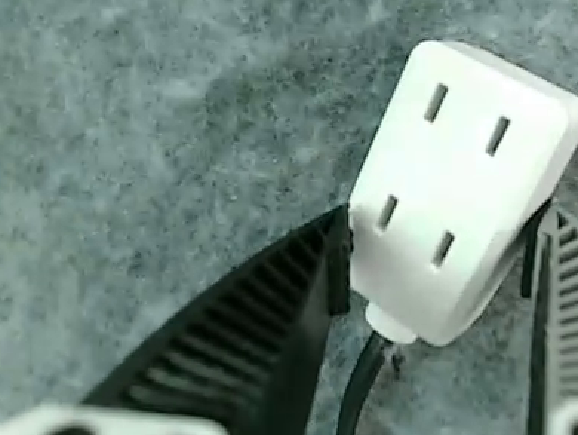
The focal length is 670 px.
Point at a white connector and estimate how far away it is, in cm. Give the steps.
Location: (477, 135)
Opposite edges: (366, 159), (516, 234)
Apparent size = √((516 - 366)² + (234 - 159)²) = 168 px
Actual size ≈ 3.1 cm
Distance = focal length · actual size / apparent size = 670 · 3.1 / 168 = 12.4 cm
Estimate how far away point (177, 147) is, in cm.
16.2
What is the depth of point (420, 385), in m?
0.15
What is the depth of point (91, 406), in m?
0.08
